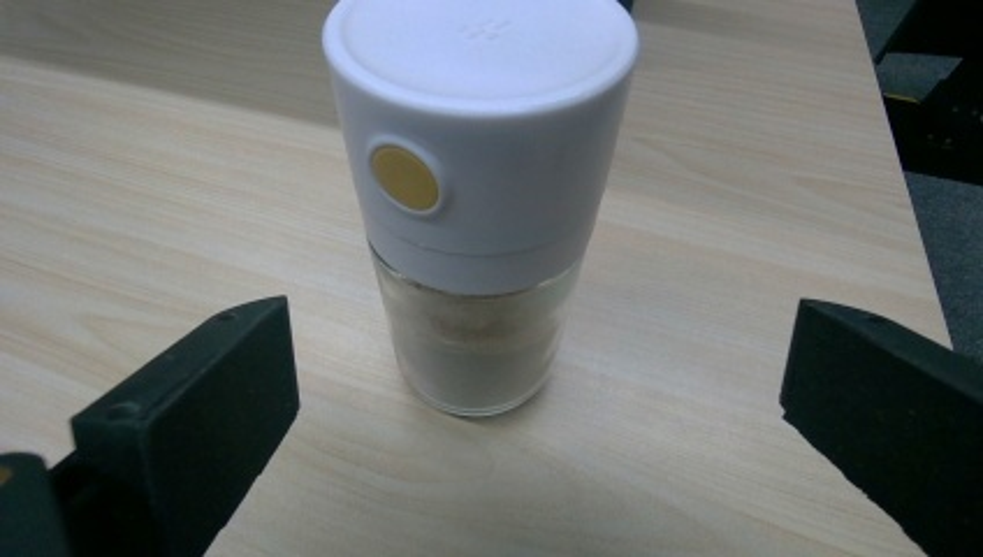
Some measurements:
Along the camera's viewing axis, the yellow disc located at <404, 177> is 0.110 m out.
Relative to the camera, the cup sits at a depth of 0.100 m.
The yellow disc located at <404, 177> is approximately 0.017 m in width.
